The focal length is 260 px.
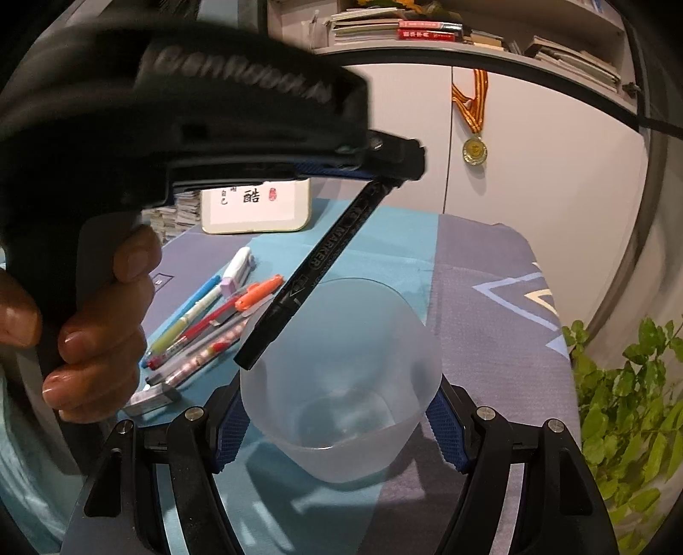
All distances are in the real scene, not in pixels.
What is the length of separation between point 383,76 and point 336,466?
66.6 cm

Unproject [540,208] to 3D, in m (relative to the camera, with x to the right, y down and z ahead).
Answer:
(0.463, -0.191, 0.453)

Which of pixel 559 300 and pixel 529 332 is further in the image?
pixel 559 300

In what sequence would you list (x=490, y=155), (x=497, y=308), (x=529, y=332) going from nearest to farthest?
(x=529, y=332), (x=497, y=308), (x=490, y=155)

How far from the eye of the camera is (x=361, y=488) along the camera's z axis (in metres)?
0.118

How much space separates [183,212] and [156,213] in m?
0.373

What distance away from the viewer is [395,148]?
0.088m

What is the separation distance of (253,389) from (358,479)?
8.7 cm

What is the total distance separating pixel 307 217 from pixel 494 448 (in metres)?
0.361

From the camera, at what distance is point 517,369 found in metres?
0.174

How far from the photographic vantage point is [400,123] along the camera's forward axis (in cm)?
49.9

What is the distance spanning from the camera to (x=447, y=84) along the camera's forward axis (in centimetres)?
39.6

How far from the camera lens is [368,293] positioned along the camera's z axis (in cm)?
12.1

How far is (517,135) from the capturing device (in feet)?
1.283

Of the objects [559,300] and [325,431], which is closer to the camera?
[325,431]

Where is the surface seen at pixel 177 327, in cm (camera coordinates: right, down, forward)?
(-15.1, 3.3, 21.1)

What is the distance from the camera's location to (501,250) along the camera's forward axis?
0.324 m

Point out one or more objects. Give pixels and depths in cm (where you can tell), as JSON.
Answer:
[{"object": "black marker", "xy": [316, 269], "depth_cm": 9.8}, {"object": "counter", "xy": [483, 273], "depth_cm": 27.9}, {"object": "leafy plant", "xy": [632, 406]}, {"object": "frosted plastic cup", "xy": [342, 380], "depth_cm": 15.8}, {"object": "medal", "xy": [474, 150], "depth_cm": 45.0}]
